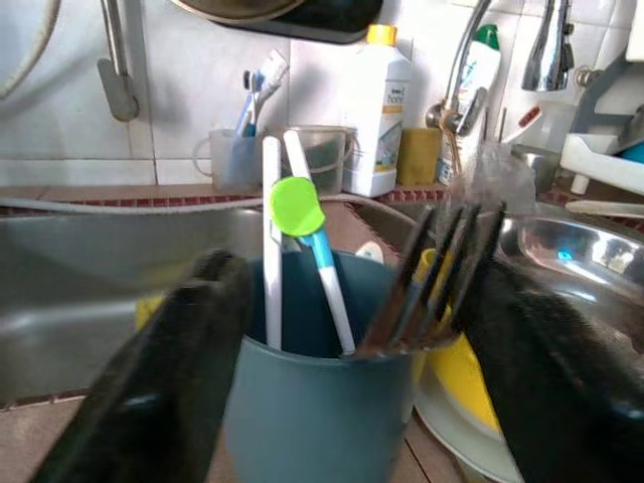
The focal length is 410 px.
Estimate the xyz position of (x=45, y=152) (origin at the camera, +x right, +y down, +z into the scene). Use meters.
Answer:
(-0.358, -0.110, 0.513)

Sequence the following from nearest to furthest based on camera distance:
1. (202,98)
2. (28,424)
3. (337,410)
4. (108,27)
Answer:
(337,410)
(28,424)
(108,27)
(202,98)

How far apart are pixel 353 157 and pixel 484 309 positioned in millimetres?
501

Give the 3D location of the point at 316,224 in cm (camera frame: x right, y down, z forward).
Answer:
(-0.4, -0.6, 18.6)

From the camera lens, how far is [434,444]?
208 mm

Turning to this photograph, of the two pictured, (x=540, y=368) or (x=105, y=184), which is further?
(x=105, y=184)

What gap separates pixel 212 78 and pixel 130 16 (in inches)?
4.54

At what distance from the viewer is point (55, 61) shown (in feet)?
1.572

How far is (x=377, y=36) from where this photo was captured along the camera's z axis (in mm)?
527

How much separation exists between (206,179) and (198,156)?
3.4cm

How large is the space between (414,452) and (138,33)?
0.541 m

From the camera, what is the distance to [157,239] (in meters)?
0.512

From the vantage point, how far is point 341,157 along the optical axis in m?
0.541

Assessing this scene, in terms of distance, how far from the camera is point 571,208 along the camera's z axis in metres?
0.603

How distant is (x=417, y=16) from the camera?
1.965 ft

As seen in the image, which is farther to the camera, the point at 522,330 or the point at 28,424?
the point at 28,424

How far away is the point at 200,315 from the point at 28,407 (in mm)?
210

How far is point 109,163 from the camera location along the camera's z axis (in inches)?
21.34

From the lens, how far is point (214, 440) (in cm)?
7.3

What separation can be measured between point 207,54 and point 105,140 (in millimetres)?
177

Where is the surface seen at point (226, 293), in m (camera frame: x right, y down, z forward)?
(-0.019, 0.011, 0.080)

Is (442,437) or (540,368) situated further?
(442,437)

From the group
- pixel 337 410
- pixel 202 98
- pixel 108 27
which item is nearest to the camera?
pixel 337 410
